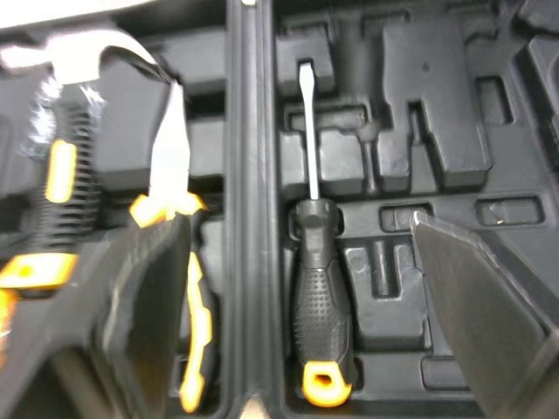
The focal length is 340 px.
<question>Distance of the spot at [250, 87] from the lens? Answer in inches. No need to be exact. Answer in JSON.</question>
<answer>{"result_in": 7}</answer>
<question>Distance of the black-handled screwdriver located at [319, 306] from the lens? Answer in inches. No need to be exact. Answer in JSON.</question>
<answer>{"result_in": 6}</answer>
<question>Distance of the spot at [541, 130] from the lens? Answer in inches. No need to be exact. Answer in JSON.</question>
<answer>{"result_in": 6}</answer>
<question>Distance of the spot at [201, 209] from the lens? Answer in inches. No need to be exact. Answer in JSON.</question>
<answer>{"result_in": 7}</answer>
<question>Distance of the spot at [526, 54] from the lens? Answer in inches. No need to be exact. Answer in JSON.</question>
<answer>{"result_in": 7}</answer>
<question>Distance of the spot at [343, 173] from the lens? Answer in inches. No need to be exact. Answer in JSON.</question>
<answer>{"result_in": 7}</answer>
